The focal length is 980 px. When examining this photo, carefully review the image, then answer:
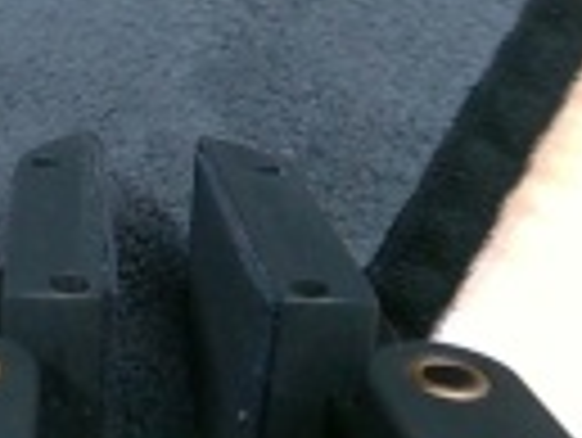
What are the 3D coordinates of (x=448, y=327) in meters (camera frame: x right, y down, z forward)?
(0.015, 0.011, 0.105)

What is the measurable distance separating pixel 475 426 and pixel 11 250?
3.6cm

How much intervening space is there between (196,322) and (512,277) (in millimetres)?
46

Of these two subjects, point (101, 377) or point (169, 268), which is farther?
point (169, 268)

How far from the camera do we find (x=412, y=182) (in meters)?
0.105

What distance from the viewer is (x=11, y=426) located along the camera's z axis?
0.062 m

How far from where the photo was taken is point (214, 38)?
0.109 m

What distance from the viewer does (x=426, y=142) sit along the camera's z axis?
0.353ft

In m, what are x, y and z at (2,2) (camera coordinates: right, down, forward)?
(-0.032, -0.024, 0.105)

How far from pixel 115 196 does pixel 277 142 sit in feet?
0.059

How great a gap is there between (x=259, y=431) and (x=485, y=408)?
1.6 centimetres

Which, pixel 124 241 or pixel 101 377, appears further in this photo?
pixel 124 241

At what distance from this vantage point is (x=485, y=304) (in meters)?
0.115

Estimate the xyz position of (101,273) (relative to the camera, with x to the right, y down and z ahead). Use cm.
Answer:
(-1.4, 0.4, 7.4)

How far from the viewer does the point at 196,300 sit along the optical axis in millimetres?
92

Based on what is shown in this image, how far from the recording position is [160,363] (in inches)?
3.62

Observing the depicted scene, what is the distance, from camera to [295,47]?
110 millimetres

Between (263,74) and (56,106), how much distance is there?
0.075 feet

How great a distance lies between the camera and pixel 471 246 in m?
0.112

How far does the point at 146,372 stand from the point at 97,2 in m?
0.043
